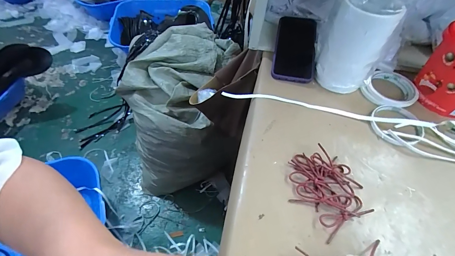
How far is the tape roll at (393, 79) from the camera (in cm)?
46.5
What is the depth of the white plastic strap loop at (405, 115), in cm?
42.7
